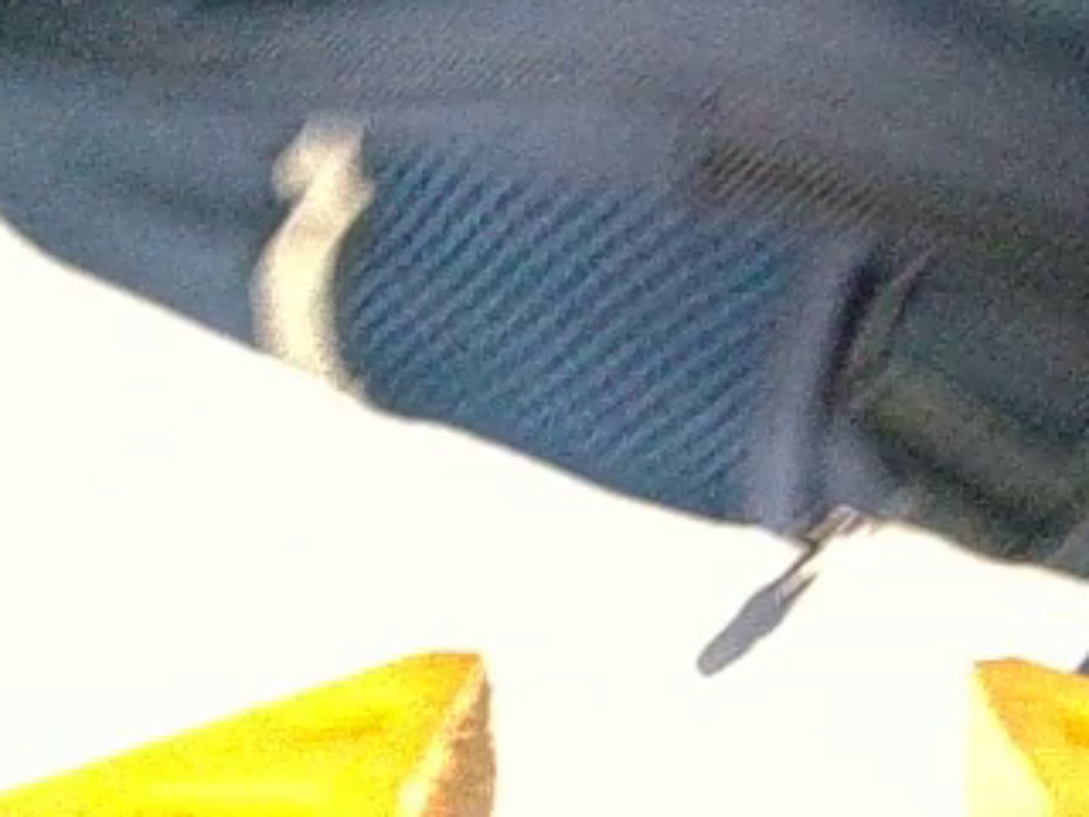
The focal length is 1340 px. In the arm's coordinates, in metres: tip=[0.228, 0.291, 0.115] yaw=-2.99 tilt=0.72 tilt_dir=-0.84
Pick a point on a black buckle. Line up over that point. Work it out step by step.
Black buckle: pixel (1005, 410)
Spot straight below the gripper: (1048, 556)
Error right in the image ~ 0.005 m, after correcting for the viewing angle (in raw pixels, the point is left of the landing spot)
Error up in the image ~ 0.021 m
Image right, in the arm's axes = (cos(yaw), sin(yaw)) = (cos(-2.99), sin(-2.99)) = (-0.989, -0.151)
Image up, in the arm's axes = (-sin(yaw), cos(yaw)) = (0.151, -0.989)
Move = error right * image right + error up * image up = 0.005 * (-0.989, -0.151) + 0.021 * (0.151, -0.989) = (-0.002, -0.022) m
Goal = tip + move = (0.228, 0.291) + (-0.002, -0.022) = (0.226, 0.269) m
Distance to move = sqrt((-0.002)**2 + (-0.022)**2) = 0.022 m
Already lined up (within 0.02 m)? 0.022 >= 0.02, so no
